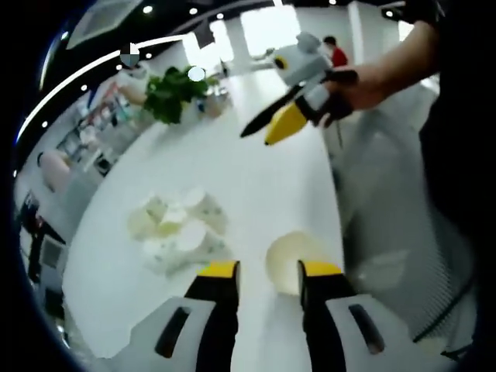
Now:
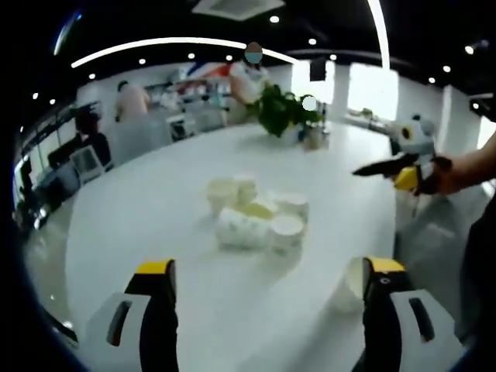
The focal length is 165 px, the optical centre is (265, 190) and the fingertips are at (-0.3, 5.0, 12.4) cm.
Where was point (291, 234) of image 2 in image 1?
[198, 245]
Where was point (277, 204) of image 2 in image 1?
[185, 209]
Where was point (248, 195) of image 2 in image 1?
[159, 214]
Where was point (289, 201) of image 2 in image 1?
[188, 204]
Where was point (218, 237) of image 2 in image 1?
[154, 271]
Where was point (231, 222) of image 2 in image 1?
[154, 255]
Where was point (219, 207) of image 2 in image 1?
[144, 240]
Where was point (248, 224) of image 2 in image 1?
[167, 247]
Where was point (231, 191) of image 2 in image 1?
[144, 219]
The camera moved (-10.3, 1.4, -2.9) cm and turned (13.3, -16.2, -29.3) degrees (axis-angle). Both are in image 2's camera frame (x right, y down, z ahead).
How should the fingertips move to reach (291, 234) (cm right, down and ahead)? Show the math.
Same point in image 1: (198, 245)
Lens distortion: too large to triangulate
Estimated depth ~ 22.1 cm
Right of the camera ~ 3.7 cm
Down from the camera ~ 6.0 cm
Offset = (right, down, depth) - fingertips = (3.7, 6.0, 22.1) - (-0.3, 5.0, 12.4) = (4.0, 1.0, 9.7) cm
Between the fingers? no
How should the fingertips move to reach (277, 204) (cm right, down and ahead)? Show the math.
Same point in image 1: (185, 209)
Lens distortion: too large to triangulate
Estimated depth ~ 29.6 cm
Right of the camera ~ 2.3 cm
Down from the camera ~ 2.4 cm
Offset = (right, down, depth) - fingertips = (2.3, 2.4, 29.6) - (-0.3, 5.0, 12.4) = (2.6, -2.6, 17.2) cm
Between the fingers? no
